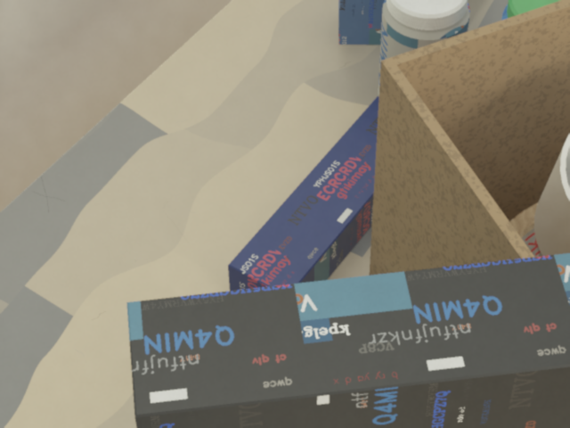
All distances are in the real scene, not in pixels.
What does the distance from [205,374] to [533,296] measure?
0.458 ft

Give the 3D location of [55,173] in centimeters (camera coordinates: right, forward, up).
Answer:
(-16.7, 103.4, 2.9)

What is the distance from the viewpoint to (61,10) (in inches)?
43.89

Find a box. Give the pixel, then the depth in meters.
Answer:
(316, 216), 0.960 meters

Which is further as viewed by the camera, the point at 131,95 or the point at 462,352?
the point at 131,95

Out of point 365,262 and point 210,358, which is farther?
point 365,262

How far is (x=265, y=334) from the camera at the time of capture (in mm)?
577

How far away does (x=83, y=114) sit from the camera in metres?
1.211

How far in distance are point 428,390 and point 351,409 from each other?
3.2 cm

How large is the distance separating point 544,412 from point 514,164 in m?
0.342

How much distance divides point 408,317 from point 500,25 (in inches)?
11.07

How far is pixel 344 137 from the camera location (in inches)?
39.59

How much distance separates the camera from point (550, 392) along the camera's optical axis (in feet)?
1.901

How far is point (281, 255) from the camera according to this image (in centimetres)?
94.0

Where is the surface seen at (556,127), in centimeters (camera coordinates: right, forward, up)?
(17.2, 90.0, 5.5)

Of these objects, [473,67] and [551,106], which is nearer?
[473,67]

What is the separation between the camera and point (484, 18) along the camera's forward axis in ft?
3.716

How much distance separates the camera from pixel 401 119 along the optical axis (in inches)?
31.21
